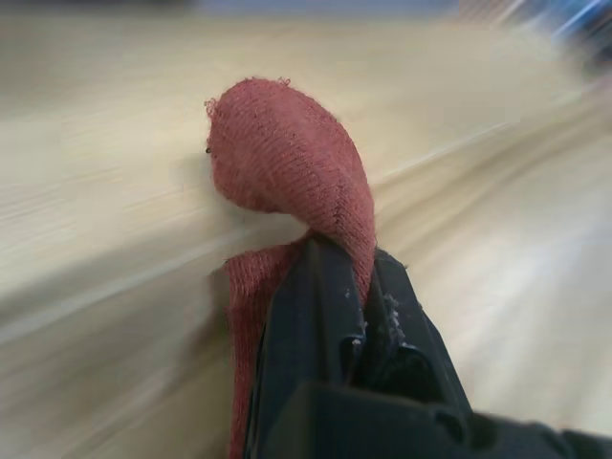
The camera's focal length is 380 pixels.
Looking at this photo, would you say the spot at pixel x=132, y=281 is nearer to the camera than the spot at pixel x=410, y=340? Answer in JSON.
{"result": false}
From this vantage point, how far off is the spot at pixel x=555, y=410 (cm)? Answer in JSON.
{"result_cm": 13.8}
What's the distance from my viewpoint to the spot at pixel x=434, y=257 (cm)? Answer in JSON.
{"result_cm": 15.7}
Next: the spot at pixel x=340, y=424 or the spot at pixel x=265, y=172, which is closer to the camera? Answer in JSON.
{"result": "spot at pixel x=340, y=424"}
what depth is the spot at pixel x=163, y=358 at
I need it in cm. Answer in JSON.
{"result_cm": 9.9}
What is the true 3D distance from the spot at pixel x=163, y=358 to the spot at pixel x=410, y=340 (cm)? Answer in JSON.
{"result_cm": 6.9}
How far would I have to move to get from the spot at pixel x=265, y=172 to the spot at pixel x=132, y=281 in a straight line (cm)? Answer in JSON.
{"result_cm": 5.5}
